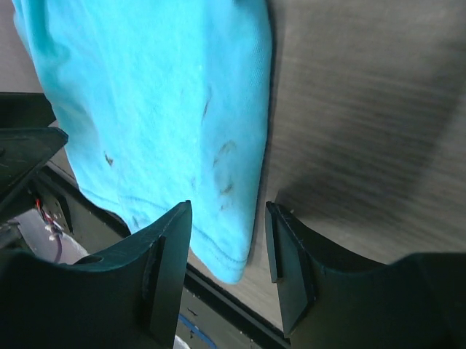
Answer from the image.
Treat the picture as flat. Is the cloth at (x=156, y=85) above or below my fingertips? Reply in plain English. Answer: In the picture, the cloth at (x=156, y=85) is above the fingertips.
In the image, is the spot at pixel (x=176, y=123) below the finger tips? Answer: No.
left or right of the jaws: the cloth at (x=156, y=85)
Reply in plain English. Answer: The cloth at (x=156, y=85) lies to the gripper's left.
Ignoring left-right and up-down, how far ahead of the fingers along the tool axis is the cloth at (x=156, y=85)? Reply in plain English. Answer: The forward distance from the fingertips along the gripper's axis to the cloth at (x=156, y=85) is 62 mm.
